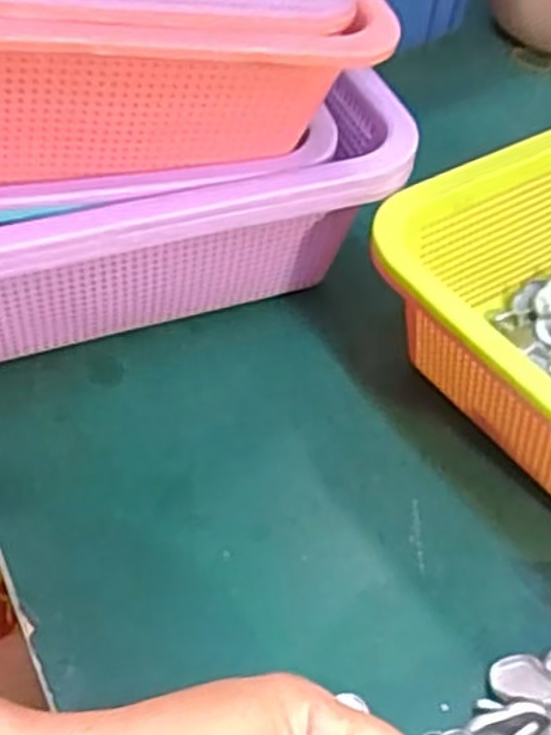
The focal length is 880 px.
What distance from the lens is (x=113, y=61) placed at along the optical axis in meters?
0.300

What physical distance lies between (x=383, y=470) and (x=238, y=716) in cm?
16.7

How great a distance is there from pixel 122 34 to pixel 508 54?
1.404 ft

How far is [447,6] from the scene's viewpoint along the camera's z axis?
24.46 inches

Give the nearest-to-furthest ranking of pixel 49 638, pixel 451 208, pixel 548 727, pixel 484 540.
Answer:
pixel 548 727 → pixel 49 638 → pixel 484 540 → pixel 451 208

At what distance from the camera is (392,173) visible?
0.369 meters

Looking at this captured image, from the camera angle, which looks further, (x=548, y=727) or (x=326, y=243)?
(x=326, y=243)

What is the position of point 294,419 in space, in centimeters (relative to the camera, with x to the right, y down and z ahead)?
(0.8, 2.3, 38.3)

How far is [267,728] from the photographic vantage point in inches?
8.61

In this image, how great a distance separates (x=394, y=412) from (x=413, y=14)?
0.328 m

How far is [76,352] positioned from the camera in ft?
1.324

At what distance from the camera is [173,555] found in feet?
1.101

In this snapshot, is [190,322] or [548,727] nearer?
[548,727]

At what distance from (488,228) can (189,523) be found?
19.2cm

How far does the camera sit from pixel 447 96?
0.596m

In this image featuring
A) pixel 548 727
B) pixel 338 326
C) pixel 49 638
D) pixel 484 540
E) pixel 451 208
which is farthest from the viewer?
pixel 338 326

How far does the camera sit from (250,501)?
356mm

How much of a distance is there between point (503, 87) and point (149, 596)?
1.433ft

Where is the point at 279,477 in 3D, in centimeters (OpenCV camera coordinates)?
(0.2, 4.6, 36.4)

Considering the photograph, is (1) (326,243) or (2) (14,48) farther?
(1) (326,243)

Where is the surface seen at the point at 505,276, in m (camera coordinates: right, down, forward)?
(0.113, -0.045, 0.429)

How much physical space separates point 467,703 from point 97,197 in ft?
0.746

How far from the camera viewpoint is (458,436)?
1.287 ft
